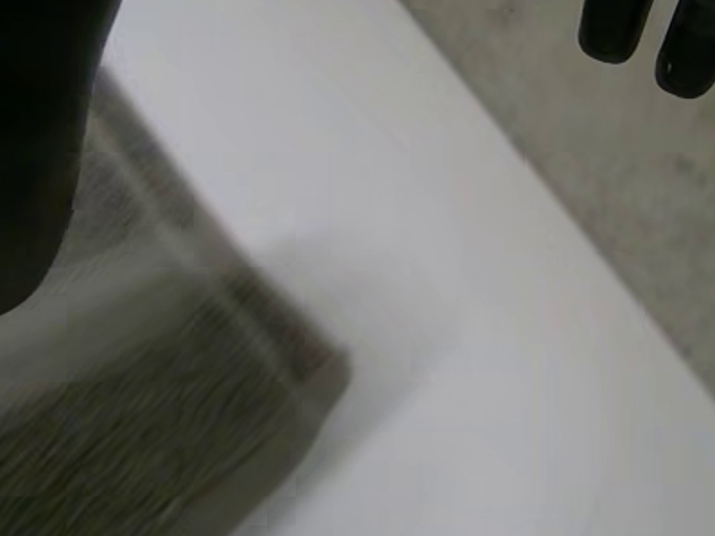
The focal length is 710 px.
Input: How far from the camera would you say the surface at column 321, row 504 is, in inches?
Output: It's about 10.9in away.
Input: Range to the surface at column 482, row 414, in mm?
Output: About 373mm from the camera.
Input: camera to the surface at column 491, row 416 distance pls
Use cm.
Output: Somewhere near 37.8cm.
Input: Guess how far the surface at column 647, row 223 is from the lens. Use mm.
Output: About 602mm from the camera.
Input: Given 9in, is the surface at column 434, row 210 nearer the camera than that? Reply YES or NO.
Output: NO
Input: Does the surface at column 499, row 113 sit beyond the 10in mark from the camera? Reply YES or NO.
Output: YES
